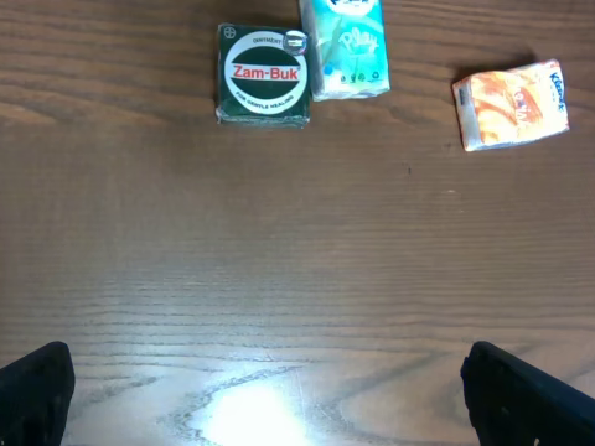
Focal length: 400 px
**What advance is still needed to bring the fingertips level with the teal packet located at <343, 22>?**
Still 22.8 centimetres.

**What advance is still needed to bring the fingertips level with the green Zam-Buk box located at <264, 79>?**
Still 21.4 centimetres.

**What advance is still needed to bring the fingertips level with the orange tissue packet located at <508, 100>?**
Still 23.0 centimetres.

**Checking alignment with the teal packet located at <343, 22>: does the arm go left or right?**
The teal packet located at <343, 22>? right.

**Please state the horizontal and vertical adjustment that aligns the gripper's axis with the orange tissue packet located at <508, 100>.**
Move the gripper 17.6 centimetres right and 2.5 centimetres up.

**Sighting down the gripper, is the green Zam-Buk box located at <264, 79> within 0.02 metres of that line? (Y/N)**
N

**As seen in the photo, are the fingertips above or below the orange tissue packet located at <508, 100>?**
The fingertips appear below the orange tissue packet located at <508, 100> in the photo.

